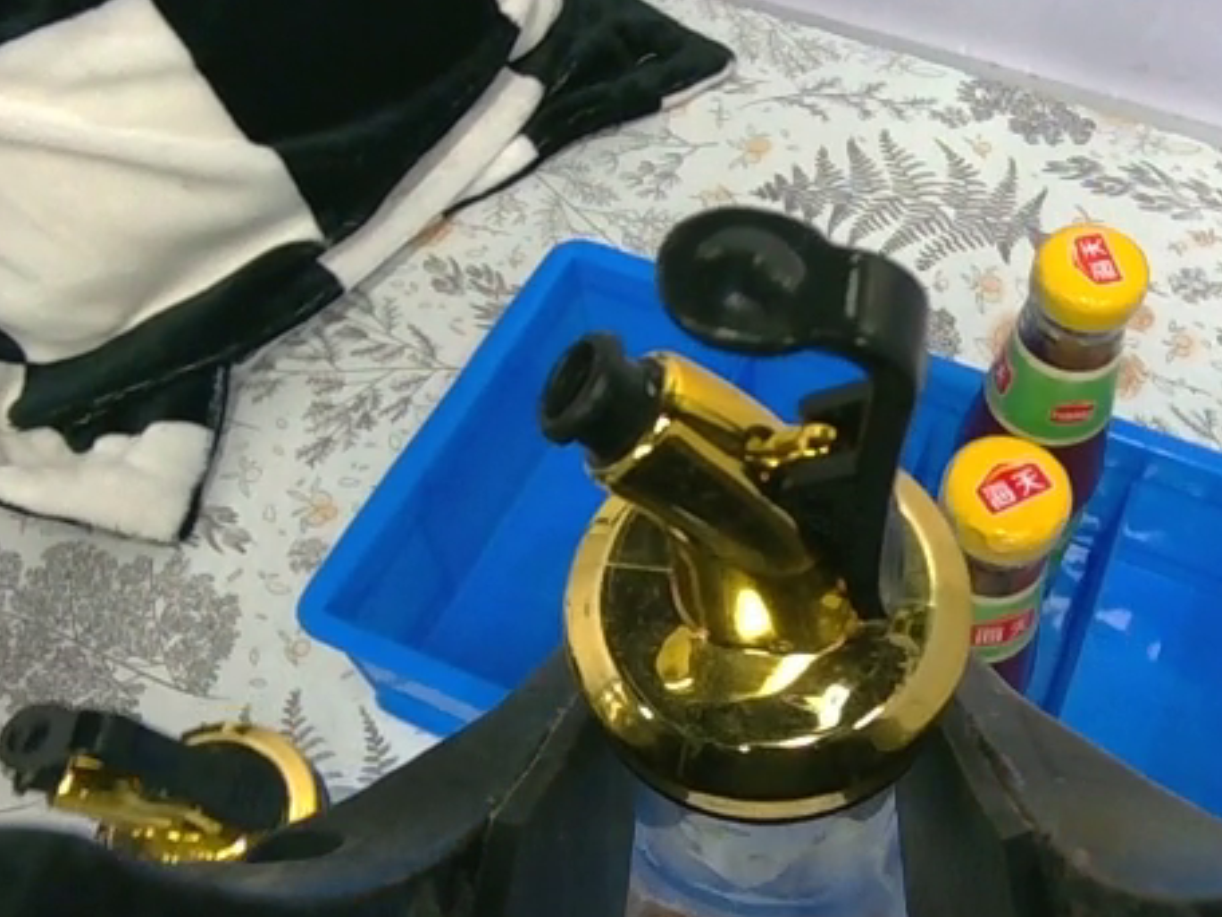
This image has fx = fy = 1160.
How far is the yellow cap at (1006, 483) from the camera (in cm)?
30.4
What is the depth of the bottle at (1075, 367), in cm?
35.4
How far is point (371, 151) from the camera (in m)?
0.55
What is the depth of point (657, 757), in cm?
10.3
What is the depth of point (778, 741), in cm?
10.0
